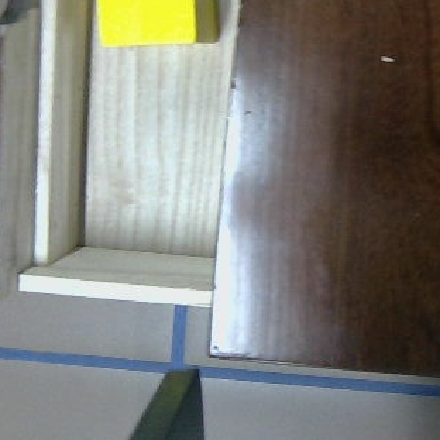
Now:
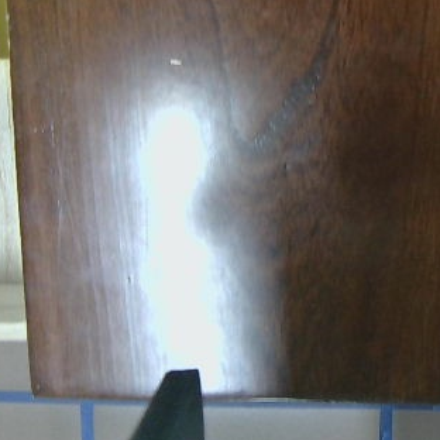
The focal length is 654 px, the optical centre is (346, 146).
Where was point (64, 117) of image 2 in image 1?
[279, 101]
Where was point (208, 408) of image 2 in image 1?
[292, 383]
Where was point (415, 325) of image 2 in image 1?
out of view
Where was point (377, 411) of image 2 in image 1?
out of view
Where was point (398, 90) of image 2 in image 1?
out of view
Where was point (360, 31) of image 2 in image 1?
out of view
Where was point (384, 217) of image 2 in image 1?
out of view
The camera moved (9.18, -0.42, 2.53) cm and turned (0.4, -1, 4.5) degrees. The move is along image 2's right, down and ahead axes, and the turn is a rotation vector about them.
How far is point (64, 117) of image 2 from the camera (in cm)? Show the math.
Same point in image 1: (279, 101)
Lens distortion: small
Corrected for the turn = (279, 101) rotated by (-0.4, 1, -4.5) degrees = (287, 111)
Parallax in x = 287 − 64 = 223 px
Pixels from centre = 287 − 346 = -59 px
Depth = (focal length × move right − pixels from centre × move ahead) ÷ parallax = (654 × 9.18 − (-59) × 2.53) ÷ 223 = (6003.72 − (-149.27)) ÷ 223 = 6152.99 ÷ 223 = 27.6 cm
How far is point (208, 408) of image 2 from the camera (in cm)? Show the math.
Same point in image 1: (292, 383)
Lens distortion: small
Corrected for the turn = (292, 383) rotated by (-0.4, 1, -4.5) degrees = (322, 391)
Parallax in x = 322 − 208 = 114 px
Pixels from centre = 322 − 346 = -24 px
Depth = (focal length × move right − pixels from centre × move ahead) ÷ parallax = (654 × 9.18 − (-24) × 2.53) ÷ 114 = (6003.72 − (-60.72)) ÷ 114 = 6064.44 ÷ 114 = 53.2 cm
